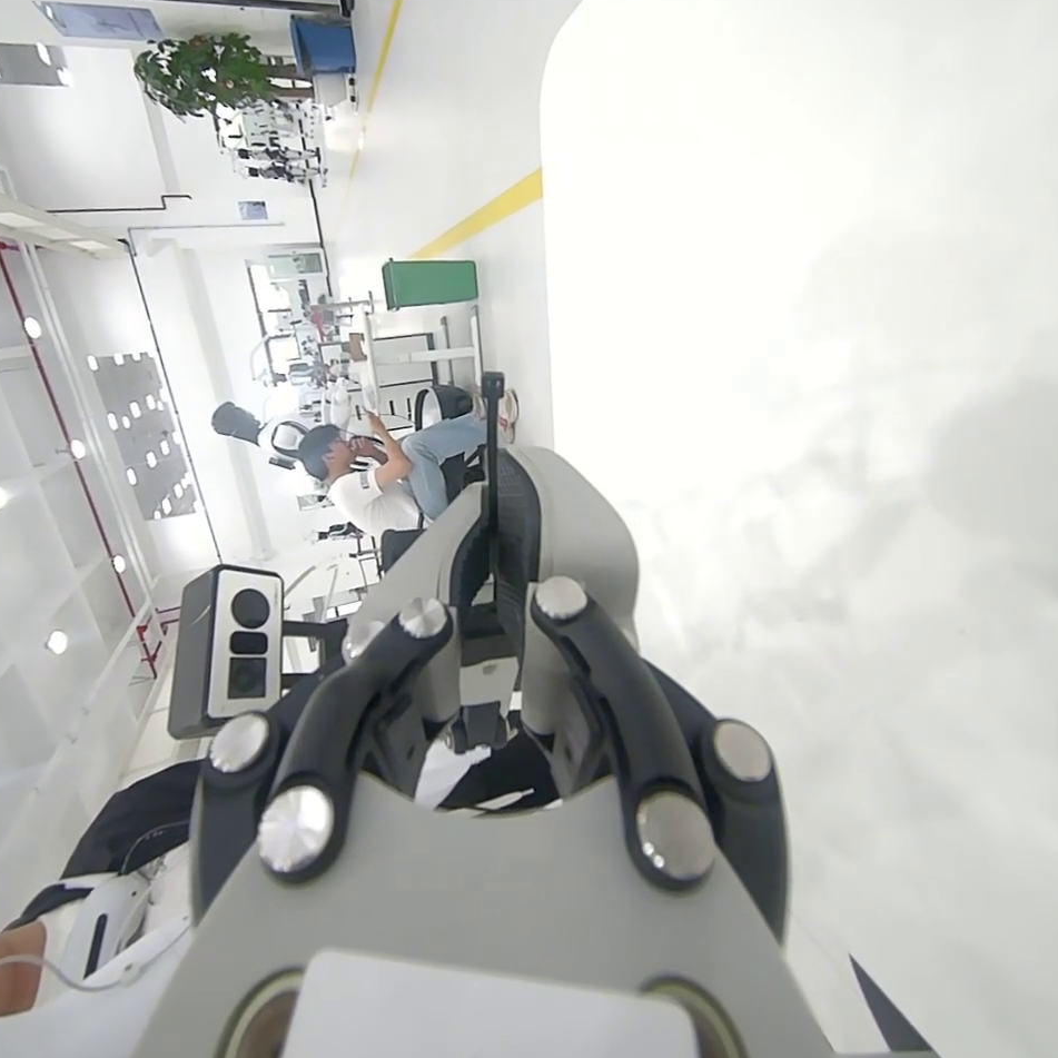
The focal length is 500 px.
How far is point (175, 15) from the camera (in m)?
3.845
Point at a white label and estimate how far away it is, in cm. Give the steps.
Position in the image: (381, 1029)
Opposite edges: (292, 1027), (692, 1027)
Size in pixels = 692 - 292 = 400 px
True size ≈ 3.4 cm
Distance = focal length * true size / size in pixels = 500 * 3.4 / 400 = 4.2 cm
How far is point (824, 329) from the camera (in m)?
0.236
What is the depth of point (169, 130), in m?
5.372
